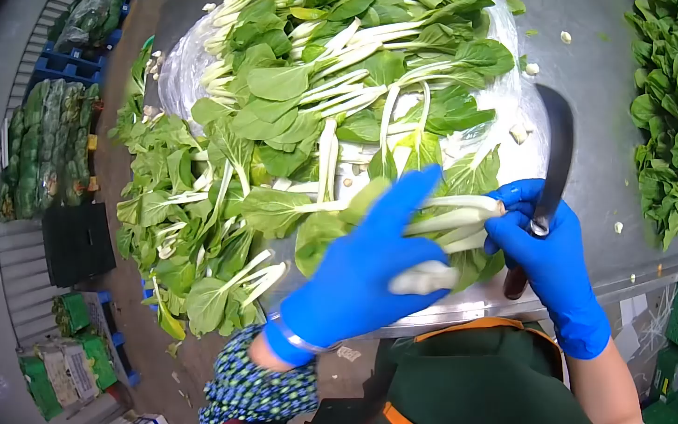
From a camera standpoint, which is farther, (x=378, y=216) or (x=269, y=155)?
(x=269, y=155)

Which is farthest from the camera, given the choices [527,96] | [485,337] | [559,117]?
[527,96]

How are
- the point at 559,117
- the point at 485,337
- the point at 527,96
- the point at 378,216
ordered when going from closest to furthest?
1. the point at 559,117
2. the point at 378,216
3. the point at 485,337
4. the point at 527,96

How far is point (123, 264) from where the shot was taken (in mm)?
1938

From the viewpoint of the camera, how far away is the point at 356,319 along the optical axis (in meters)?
0.193

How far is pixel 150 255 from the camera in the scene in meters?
0.561

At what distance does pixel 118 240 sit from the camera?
0.933 metres

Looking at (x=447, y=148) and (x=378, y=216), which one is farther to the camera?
(x=447, y=148)

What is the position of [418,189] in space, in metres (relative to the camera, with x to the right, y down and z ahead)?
(0.062, -0.018, 0.219)

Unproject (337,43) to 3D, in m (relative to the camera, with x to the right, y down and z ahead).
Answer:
(-0.010, -0.269, 0.400)

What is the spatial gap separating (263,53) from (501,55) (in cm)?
37.8

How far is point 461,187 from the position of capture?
0.391 m

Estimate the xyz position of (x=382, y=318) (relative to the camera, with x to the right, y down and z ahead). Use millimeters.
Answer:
(30, 76, 194)

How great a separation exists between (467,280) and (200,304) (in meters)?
0.491

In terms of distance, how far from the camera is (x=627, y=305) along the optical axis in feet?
2.870

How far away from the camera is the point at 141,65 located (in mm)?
842

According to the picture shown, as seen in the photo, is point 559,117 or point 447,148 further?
point 447,148

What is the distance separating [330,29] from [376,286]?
1.384 feet

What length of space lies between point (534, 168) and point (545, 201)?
272mm

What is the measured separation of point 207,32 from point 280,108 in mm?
387

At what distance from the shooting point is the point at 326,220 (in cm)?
31.1

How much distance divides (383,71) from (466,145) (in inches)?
6.71

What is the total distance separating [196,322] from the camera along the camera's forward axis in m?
0.506
